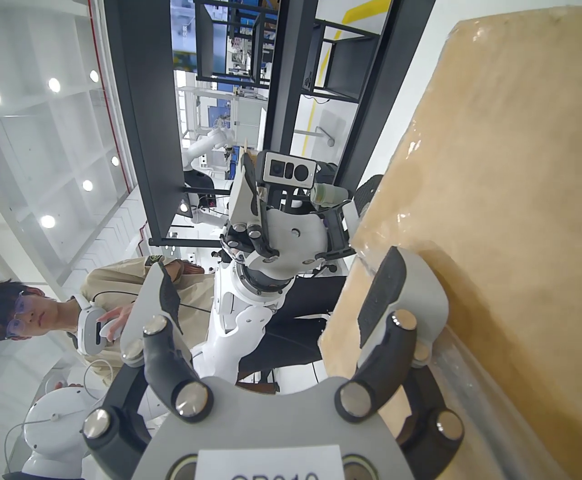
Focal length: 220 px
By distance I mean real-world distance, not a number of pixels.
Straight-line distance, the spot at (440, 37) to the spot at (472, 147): 33 centimeters.
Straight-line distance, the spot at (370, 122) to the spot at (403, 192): 76 centimeters.
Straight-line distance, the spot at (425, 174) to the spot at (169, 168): 70 centimeters.
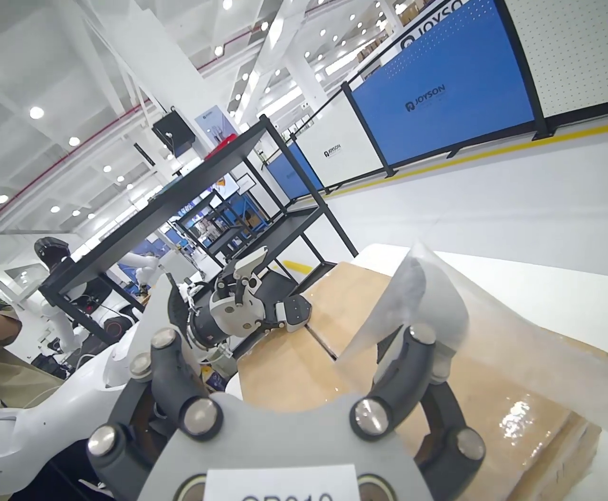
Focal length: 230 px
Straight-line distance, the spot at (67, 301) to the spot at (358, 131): 291 centimeters.
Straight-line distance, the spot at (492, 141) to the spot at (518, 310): 240 centimeters.
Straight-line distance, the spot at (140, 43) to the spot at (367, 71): 317 centimeters.
